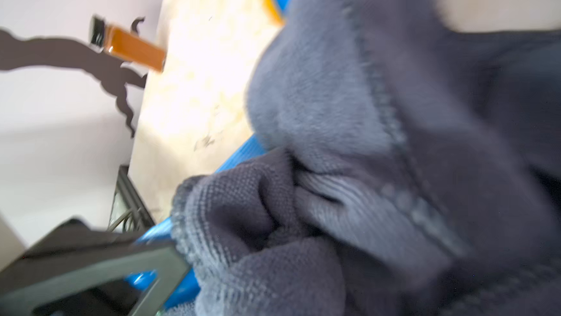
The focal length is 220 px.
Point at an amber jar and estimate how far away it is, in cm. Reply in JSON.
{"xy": [118, 42], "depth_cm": 35.2}
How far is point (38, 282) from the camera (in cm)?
8.5
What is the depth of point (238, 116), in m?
0.262
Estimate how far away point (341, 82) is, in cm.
6.1
